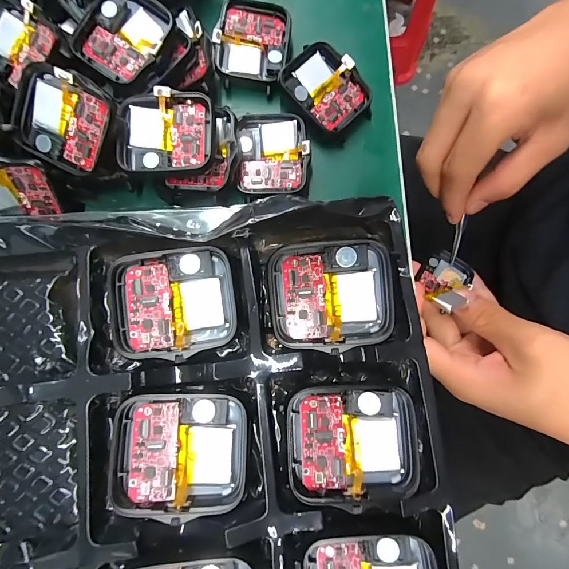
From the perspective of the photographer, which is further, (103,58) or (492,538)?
(492,538)

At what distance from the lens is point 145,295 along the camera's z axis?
11.8cm

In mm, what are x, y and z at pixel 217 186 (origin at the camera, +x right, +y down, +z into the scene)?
(-32, -46, 156)

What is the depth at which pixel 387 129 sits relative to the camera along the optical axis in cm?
18.0

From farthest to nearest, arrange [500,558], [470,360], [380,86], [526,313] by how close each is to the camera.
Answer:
[500,558], [526,313], [470,360], [380,86]

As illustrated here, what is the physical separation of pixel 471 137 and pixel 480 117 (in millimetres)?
10

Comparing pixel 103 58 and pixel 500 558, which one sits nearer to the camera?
pixel 103 58

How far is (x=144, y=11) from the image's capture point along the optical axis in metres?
0.156

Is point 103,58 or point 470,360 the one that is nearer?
point 103,58

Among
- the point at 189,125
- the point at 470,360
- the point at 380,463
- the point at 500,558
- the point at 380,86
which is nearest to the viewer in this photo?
the point at 380,463

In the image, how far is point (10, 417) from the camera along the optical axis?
0.112 meters

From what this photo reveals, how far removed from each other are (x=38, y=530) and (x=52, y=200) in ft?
0.435

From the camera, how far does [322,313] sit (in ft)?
0.392

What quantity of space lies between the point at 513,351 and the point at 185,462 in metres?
0.194

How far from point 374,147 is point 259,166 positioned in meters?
0.064

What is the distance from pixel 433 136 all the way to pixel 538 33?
71 millimetres

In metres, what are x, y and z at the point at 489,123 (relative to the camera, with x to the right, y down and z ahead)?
(0.112, -0.088, 0.182)

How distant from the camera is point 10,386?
11.4 centimetres

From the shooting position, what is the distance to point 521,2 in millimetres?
1214

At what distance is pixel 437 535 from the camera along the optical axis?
0.107 m

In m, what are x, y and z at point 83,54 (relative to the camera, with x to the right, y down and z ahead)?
(-0.094, -0.108, 0.155)

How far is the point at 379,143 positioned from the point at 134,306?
147mm

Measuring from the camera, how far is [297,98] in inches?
6.57
